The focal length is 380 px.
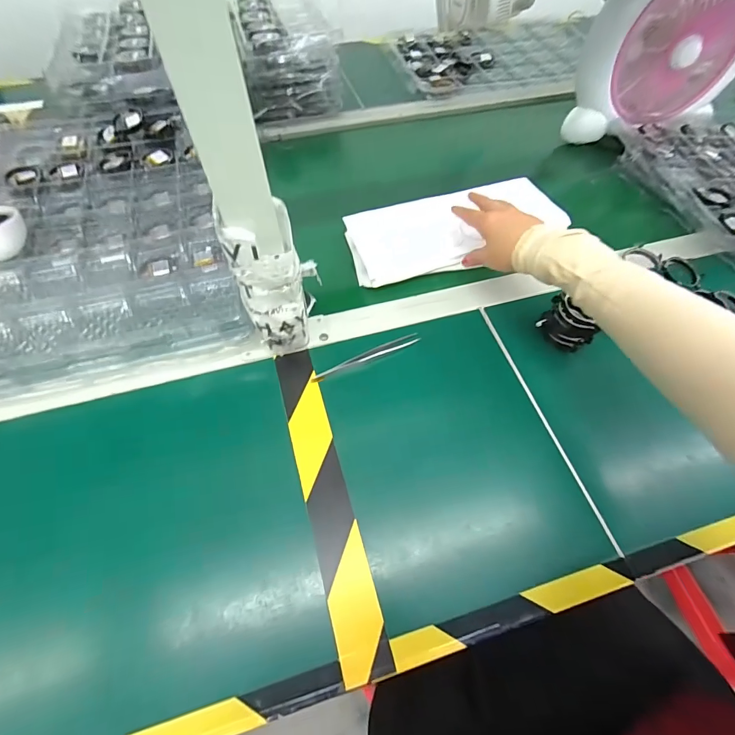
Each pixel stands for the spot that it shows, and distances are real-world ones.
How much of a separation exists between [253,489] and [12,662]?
103.1 centimetres

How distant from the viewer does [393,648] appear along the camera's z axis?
28.8cm

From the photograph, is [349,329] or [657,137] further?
[657,137]

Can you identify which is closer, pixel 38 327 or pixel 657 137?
pixel 38 327

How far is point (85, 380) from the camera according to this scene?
1.245 ft

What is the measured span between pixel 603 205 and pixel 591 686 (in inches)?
29.66

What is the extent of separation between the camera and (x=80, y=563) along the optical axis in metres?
1.106

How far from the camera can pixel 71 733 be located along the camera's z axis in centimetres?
117.1

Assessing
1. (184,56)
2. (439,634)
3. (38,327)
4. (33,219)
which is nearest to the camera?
(184,56)

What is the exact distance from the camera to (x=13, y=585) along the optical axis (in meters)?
0.968

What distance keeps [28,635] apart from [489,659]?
1282mm

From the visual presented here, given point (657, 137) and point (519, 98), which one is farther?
point (519, 98)

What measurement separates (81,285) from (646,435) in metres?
0.608

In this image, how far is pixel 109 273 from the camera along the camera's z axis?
1.440 ft

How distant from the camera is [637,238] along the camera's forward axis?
0.682 meters

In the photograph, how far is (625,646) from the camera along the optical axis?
0.374 m

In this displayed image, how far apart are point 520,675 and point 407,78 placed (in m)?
0.979

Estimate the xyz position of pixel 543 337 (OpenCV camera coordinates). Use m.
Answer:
(0.204, -0.034, 0.440)

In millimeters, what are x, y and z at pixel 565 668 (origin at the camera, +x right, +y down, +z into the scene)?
(207, 315, 398)

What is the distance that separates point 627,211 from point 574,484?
0.579 metres

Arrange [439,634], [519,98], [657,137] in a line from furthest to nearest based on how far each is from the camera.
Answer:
[519,98]
[657,137]
[439,634]

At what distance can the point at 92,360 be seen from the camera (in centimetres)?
37.3

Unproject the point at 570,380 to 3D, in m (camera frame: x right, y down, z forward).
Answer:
(0.223, 0.015, 0.418)
